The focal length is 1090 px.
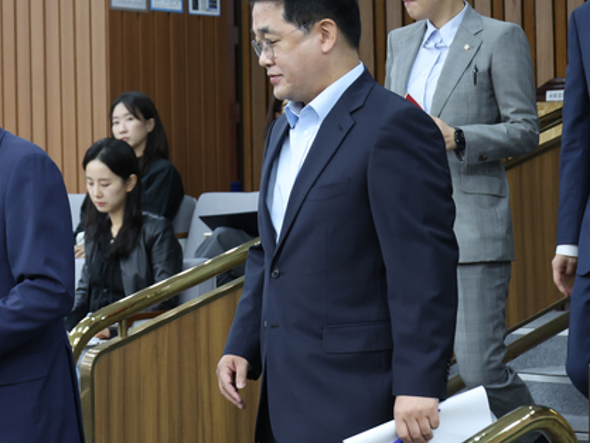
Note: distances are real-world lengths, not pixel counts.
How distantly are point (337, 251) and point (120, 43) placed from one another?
14.6 feet

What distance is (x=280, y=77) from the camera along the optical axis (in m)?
1.88

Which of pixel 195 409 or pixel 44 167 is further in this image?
pixel 195 409

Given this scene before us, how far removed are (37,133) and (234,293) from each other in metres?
3.27

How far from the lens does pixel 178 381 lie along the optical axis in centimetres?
325

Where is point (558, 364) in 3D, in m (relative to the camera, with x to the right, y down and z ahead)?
(0.94, 0.51, 3.93)

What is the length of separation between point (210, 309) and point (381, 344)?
1574 millimetres

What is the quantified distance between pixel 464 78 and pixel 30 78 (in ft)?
13.2

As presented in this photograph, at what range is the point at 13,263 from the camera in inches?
78.8

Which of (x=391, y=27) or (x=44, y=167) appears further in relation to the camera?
(x=391, y=27)

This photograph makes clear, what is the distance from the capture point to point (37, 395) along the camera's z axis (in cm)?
205

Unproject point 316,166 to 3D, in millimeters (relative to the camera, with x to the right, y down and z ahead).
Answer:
(36, -94, 1846)

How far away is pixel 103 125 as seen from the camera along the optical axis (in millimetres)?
6027

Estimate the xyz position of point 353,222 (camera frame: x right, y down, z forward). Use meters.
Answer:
(0.10, 0.00, 1.81)

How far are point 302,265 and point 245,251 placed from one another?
142cm

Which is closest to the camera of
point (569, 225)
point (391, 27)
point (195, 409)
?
point (569, 225)

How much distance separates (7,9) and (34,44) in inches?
12.2

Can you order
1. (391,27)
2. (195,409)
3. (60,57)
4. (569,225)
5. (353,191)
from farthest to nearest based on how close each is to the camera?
(391,27) > (60,57) > (195,409) > (569,225) > (353,191)

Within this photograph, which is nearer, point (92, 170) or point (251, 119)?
point (92, 170)

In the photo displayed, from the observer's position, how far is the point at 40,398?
2.05 m

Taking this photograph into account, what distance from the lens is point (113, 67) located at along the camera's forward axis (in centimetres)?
597

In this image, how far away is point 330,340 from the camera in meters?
1.82

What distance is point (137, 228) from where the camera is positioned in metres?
4.24
